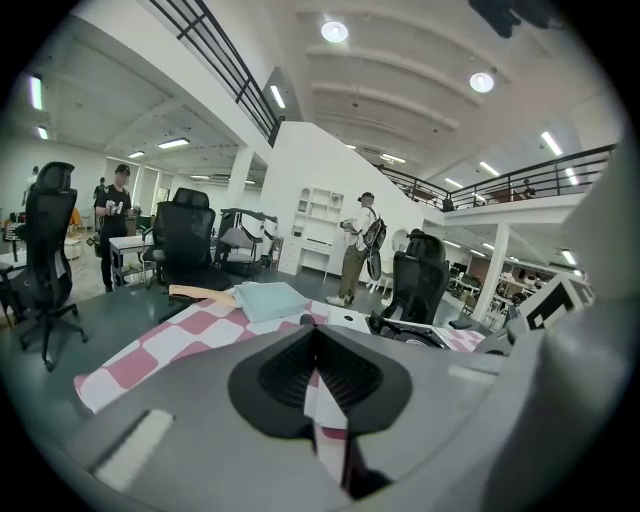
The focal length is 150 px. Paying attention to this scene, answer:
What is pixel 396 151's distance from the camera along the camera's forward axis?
560.1 centimetres

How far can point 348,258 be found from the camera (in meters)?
2.217

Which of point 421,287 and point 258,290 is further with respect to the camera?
point 421,287

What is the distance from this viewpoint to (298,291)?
92.34 inches

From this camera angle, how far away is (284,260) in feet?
9.896

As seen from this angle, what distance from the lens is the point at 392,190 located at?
3050 millimetres

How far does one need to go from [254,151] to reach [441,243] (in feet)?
11.444

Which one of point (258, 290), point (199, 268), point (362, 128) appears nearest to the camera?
point (258, 290)

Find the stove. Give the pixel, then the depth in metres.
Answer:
[401, 331], 0.307 metres

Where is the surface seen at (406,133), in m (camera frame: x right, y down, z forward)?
(3.599, -4.759, 4.475)

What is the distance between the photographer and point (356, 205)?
3.147 metres

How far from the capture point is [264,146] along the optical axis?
9.541 ft

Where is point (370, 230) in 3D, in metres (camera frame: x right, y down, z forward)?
(0.791, -0.329, 2.087)

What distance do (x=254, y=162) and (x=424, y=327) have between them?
435.0 cm

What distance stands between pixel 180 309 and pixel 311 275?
2.521 meters

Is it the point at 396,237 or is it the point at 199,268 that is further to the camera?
the point at 396,237

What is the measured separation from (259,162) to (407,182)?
471.7cm

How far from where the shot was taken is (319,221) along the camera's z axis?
328.1 centimetres
